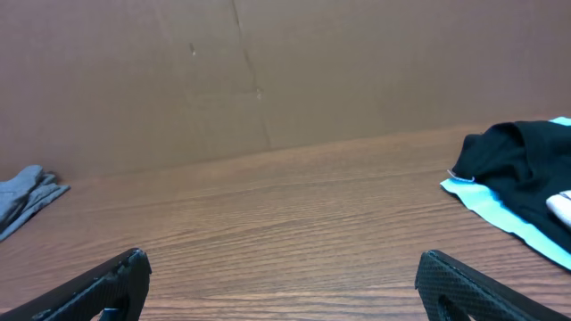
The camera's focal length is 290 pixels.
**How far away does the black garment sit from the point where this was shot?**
Approx. 35.6 cm

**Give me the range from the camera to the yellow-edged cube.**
Not in frame

